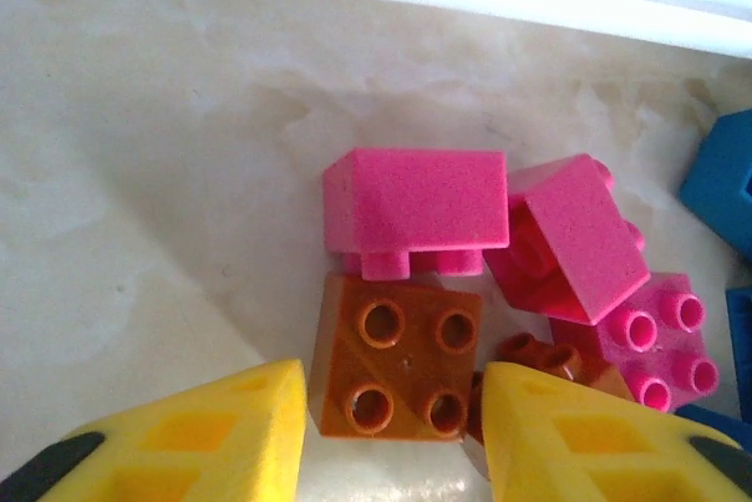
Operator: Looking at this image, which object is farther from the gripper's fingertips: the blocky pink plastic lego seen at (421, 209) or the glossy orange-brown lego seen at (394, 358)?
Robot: The blocky pink plastic lego
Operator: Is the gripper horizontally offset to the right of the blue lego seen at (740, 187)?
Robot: Nope
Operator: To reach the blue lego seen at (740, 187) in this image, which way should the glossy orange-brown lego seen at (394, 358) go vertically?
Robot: Up
